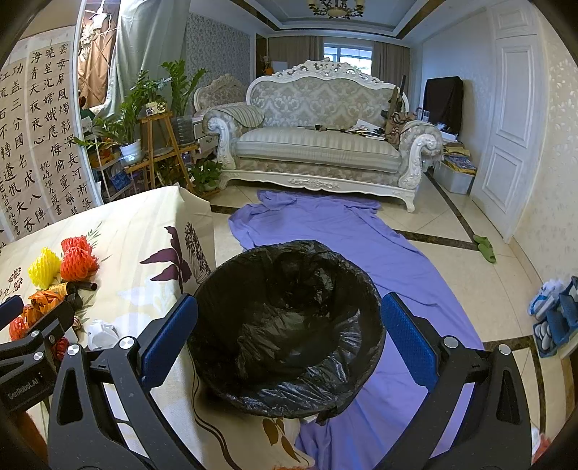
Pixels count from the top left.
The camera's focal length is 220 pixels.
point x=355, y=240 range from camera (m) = 1.29
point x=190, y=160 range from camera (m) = 2.19
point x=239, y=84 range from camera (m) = 3.45
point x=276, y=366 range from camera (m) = 0.34
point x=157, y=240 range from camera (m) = 0.29
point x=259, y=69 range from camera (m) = 4.11
